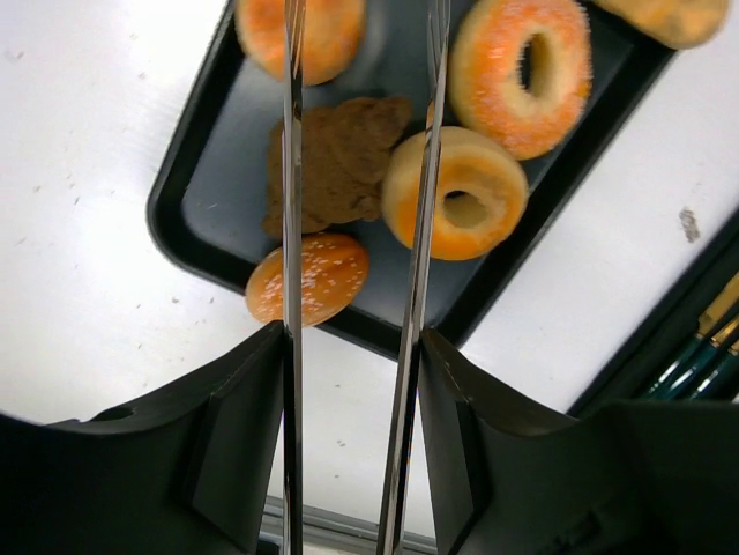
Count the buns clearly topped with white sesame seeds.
There is one bun clearly topped with white sesame seeds.
distance camera the orange sesame bun at (329, 29)
around 23.1 cm
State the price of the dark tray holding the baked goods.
The photo doesn't show what the tray cost, so I can't tell.
Where along the depth axis is the surface at (363, 214), counting from the camera?
around 26.8 cm
What's the distance to the brown pastry at (335, 162) from the camera position?
around 24.4 cm
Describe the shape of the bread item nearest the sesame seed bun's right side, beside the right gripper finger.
A round ring with a hole
